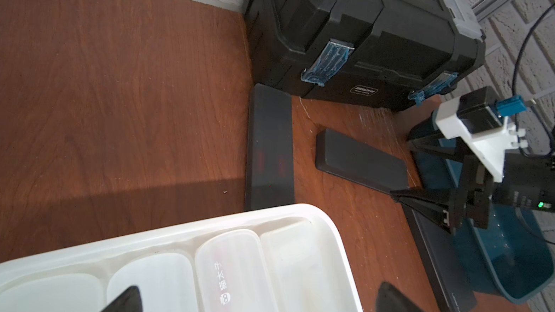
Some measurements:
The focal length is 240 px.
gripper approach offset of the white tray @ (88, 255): 3 inches.
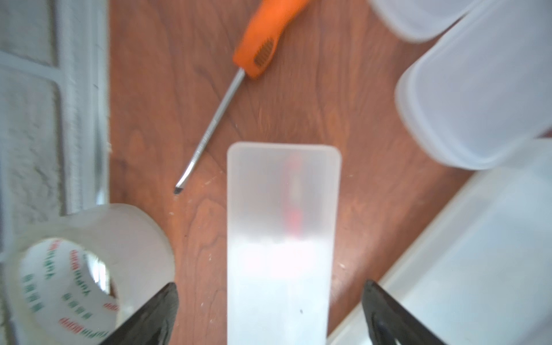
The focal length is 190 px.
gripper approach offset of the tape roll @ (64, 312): 1 inch.
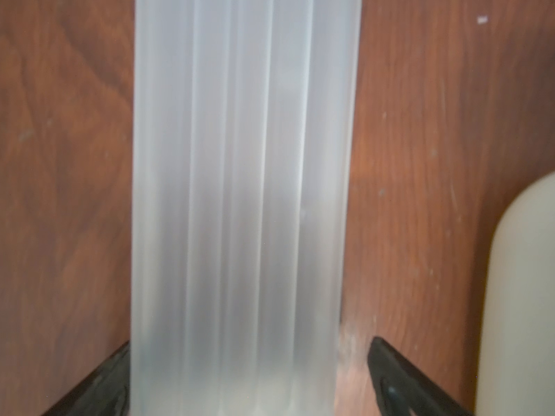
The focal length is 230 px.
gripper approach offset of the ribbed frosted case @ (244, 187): 1 inch.
